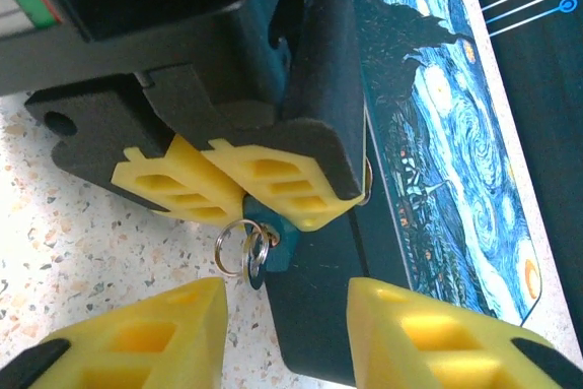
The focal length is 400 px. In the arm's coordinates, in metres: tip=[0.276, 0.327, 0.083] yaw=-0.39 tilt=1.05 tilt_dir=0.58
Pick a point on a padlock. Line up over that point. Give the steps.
Padlock: at (269, 239)
Where the gripper would land: (147, 294)
Error right in the image ≈ 0.004 m
Error up in the image ≈ 0.015 m
Image right, in the arm's axes = (cos(yaw), sin(yaw)) = (cos(-0.39), sin(-0.39)) = (0.925, -0.380)
Image up, in the arm's axes = (-sin(yaw), cos(yaw)) = (0.380, 0.925)
Move = error right · image right + error up · image up = 0.004 · (0.925, -0.380) + 0.015 · (0.380, 0.925) = (0.009, 0.012) m
New position = tip + move = (0.276, 0.327) + (0.009, 0.012) = (0.285, 0.339) m
Length of the move = √(0.009² + 0.012²) = 0.015 m
Lined up before moving (within 0.02 m)? 0.015 < 0.02, so yes
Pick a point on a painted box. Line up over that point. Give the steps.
Painted box: at (442, 155)
Where the gripper would land: (147, 294)
Error right in the image ≈ 0.082 m
Error up in the image ≈ 0.052 m
Image right, in the arm's axes = (cos(yaw), sin(yaw)) = (cos(-0.39), sin(-0.39)) = (0.925, -0.380)
Image up, in the arm's axes = (-sin(yaw), cos(yaw)) = (0.380, 0.925)
Move = error right · image right + error up · image up = 0.082 · (0.925, -0.380) + 0.052 · (0.380, 0.925) = (0.096, 0.017) m
New position = tip + move = (0.276, 0.327) + (0.096, 0.017) = (0.372, 0.344) m
Length of the move = √(0.096² + 0.017²) = 0.097 m
Lined up before moving (within 0.02 m)? 0.097 ≥ 0.02, so no
